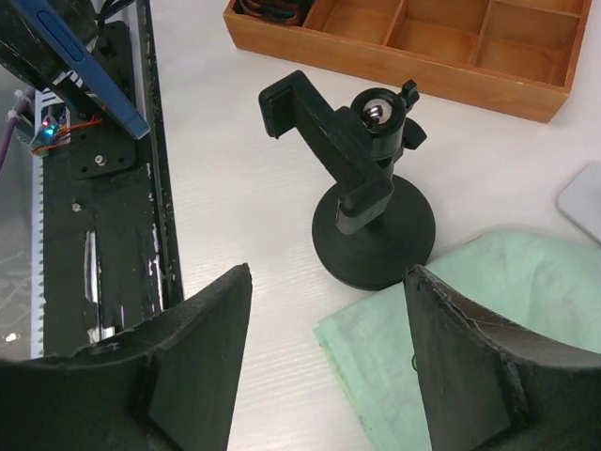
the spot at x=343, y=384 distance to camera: 33.3 centimetres
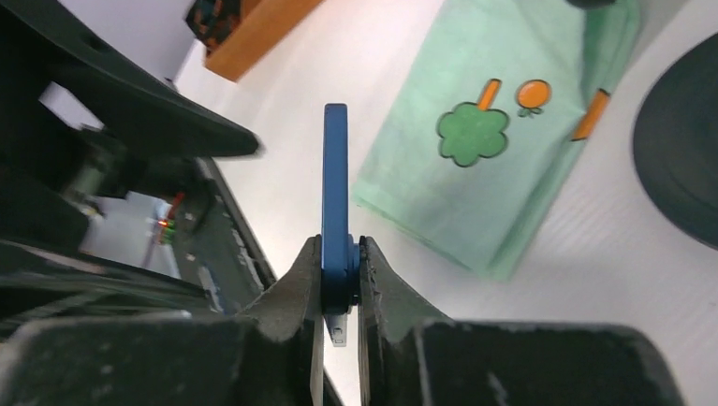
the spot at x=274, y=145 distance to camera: 44.7 centimetres
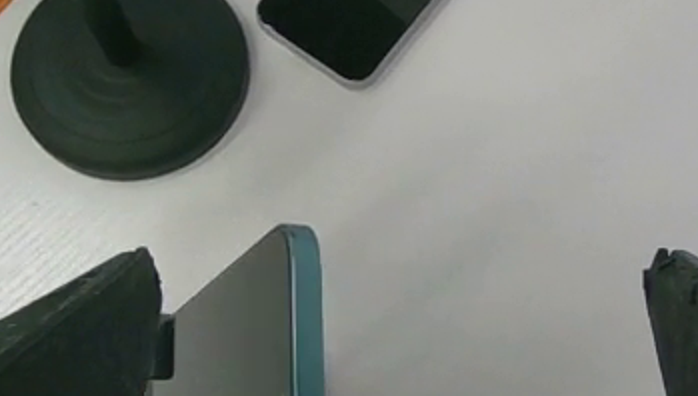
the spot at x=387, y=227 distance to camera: 41.0 centimetres
